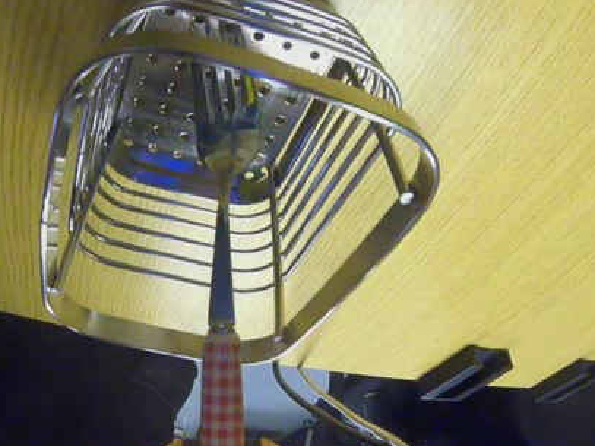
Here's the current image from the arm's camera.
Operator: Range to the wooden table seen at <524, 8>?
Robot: roughly 160 mm
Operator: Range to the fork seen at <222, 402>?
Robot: roughly 120 mm
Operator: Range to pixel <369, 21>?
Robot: roughly 165 mm
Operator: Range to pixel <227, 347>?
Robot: roughly 125 mm
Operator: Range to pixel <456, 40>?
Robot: roughly 171 mm
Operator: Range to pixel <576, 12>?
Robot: roughly 159 mm
